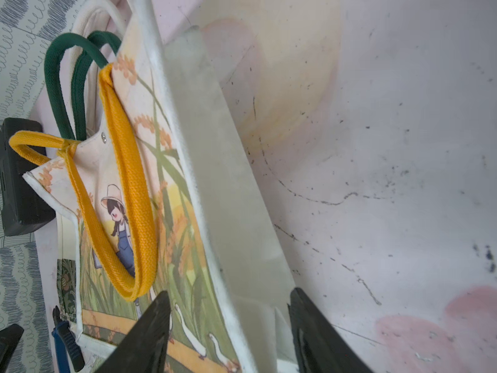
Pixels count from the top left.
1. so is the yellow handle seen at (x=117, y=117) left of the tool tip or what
yes
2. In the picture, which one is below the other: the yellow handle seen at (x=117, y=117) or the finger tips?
the finger tips
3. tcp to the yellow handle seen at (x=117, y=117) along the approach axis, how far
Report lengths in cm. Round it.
~10cm
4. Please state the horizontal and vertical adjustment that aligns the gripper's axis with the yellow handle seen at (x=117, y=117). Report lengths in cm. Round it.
left: 8cm / up: 6cm
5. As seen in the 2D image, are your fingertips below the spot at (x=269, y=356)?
no
